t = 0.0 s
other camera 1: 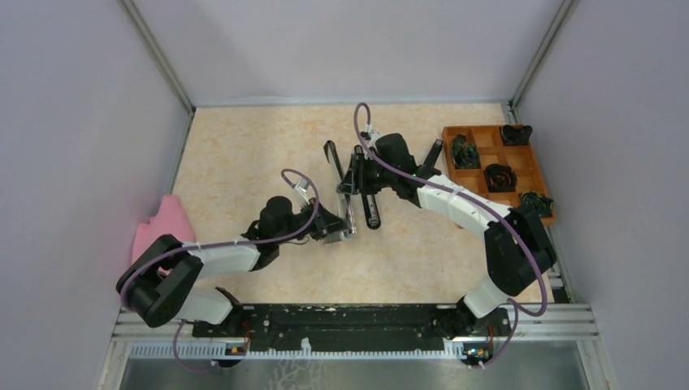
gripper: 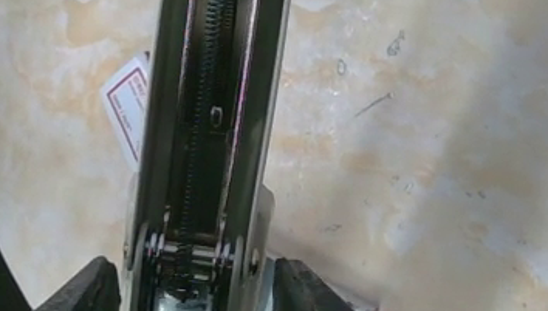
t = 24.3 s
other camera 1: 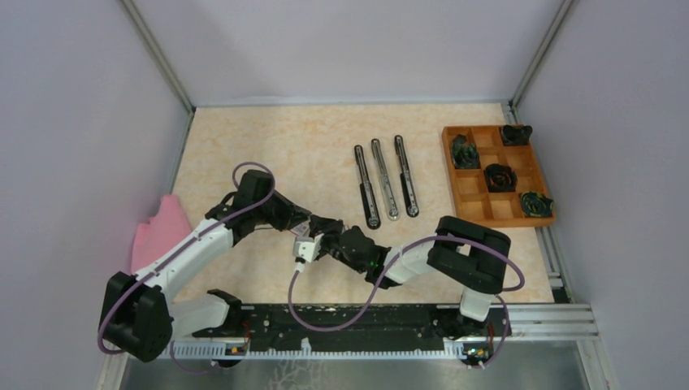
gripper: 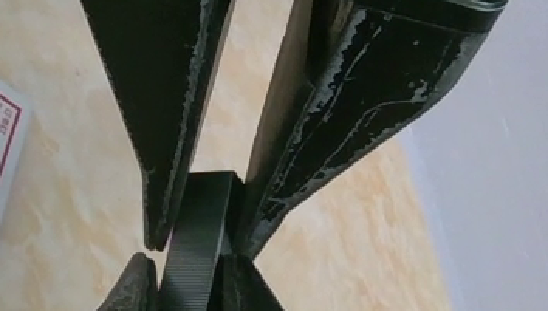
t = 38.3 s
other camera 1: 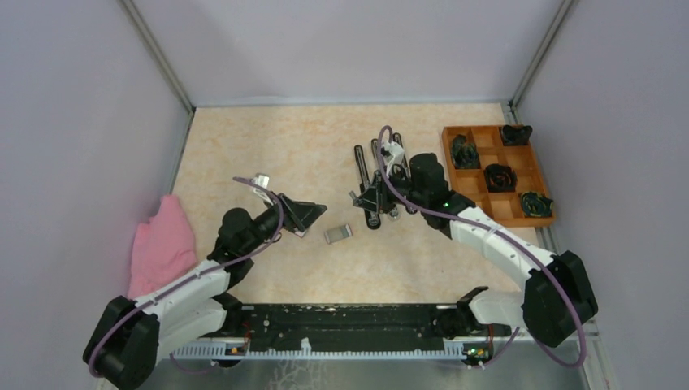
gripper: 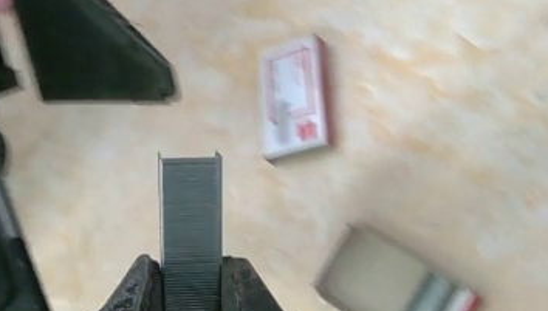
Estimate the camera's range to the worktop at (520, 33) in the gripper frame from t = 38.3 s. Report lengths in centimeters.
34.3 cm
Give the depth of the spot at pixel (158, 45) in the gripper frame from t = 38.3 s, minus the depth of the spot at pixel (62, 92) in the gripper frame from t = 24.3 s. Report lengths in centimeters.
19.1 cm
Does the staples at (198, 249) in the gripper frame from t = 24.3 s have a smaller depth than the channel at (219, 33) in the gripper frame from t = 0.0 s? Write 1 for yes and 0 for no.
0
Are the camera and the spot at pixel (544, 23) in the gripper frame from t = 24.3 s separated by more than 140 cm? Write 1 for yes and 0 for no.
0
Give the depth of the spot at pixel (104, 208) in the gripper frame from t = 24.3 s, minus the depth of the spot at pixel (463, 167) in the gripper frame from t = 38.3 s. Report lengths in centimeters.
-4.6 cm
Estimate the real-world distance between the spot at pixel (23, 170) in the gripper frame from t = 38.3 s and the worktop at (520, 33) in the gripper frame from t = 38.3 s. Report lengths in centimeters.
36.5 cm
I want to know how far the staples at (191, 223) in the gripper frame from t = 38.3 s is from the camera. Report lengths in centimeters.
13.8 cm
